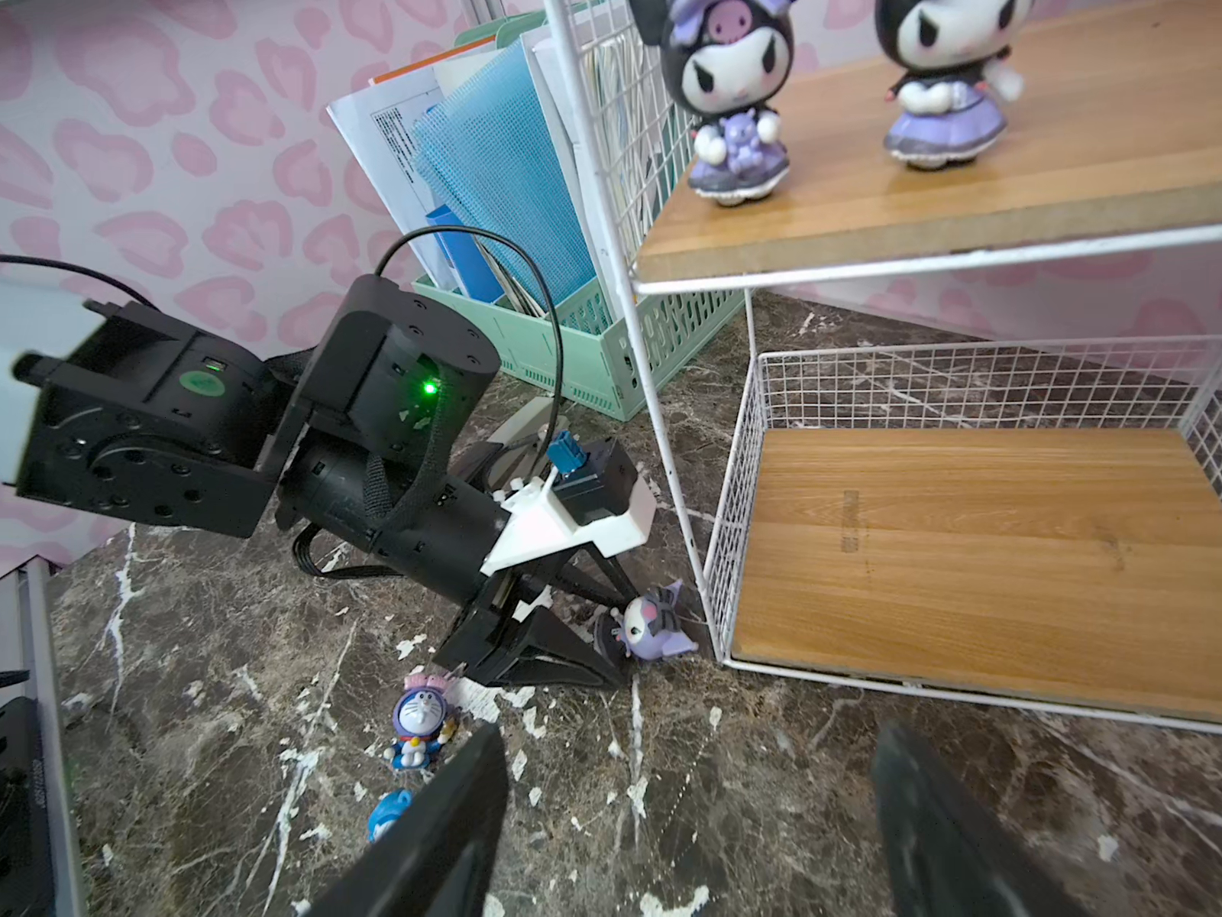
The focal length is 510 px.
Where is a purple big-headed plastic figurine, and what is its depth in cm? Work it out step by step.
Pixel: (945, 40)
Edges: (896, 84), (1023, 84)
Size in pixels = 1023 - 896 = 127 px
Actual size ≈ 3.2 cm
Distance from the camera = focal length × actual size / size in pixels = 510 × 3.2 / 127 = 12.9 cm
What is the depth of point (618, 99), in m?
0.380
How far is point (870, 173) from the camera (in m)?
0.157
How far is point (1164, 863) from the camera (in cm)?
22.6
